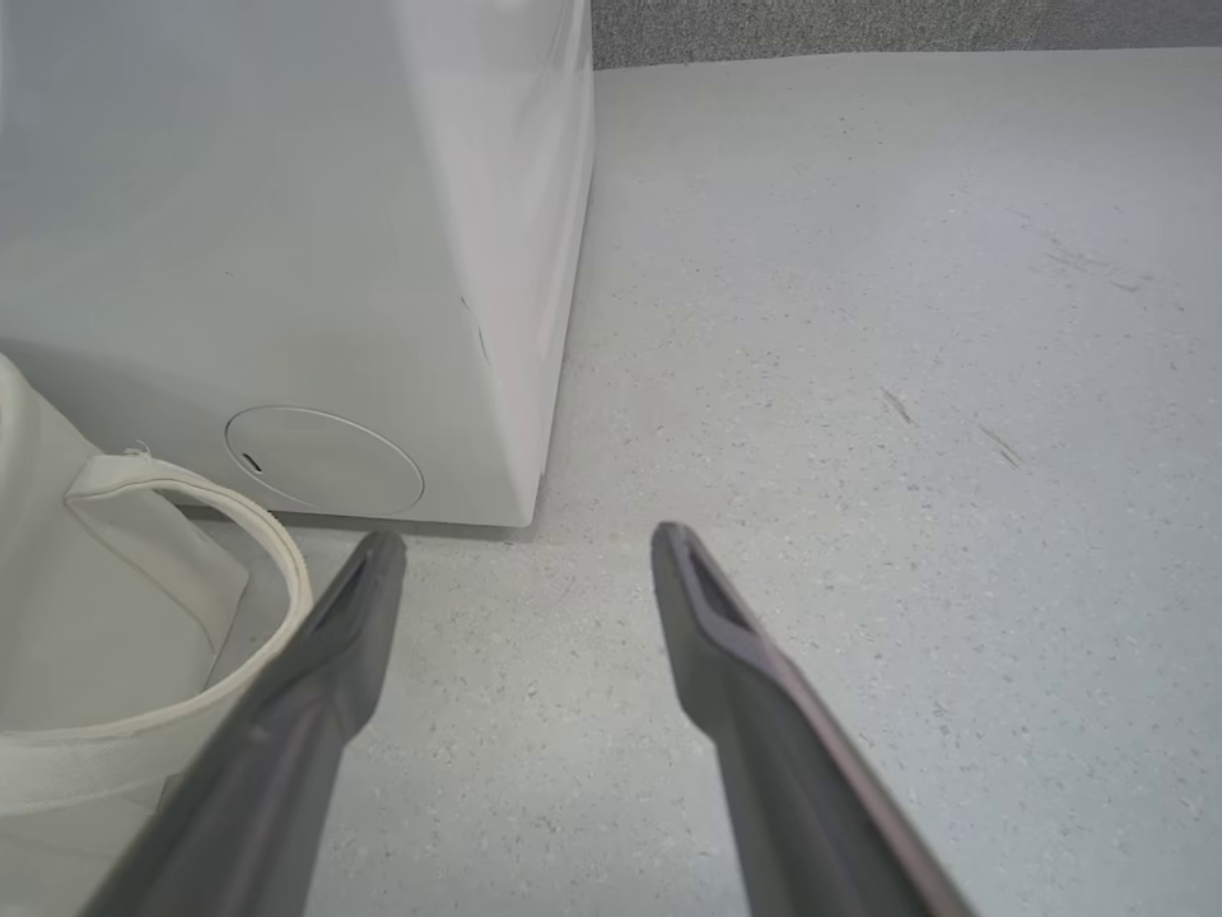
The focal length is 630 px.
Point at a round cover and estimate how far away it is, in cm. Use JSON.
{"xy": [323, 461], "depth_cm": 33.6}
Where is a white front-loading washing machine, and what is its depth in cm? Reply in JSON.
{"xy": [288, 229], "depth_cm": 21.1}
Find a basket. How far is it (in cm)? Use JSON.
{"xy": [14, 420], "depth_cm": 22.6}
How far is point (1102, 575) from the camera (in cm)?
34.8
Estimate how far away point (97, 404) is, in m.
0.320
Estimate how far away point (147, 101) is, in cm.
17.8
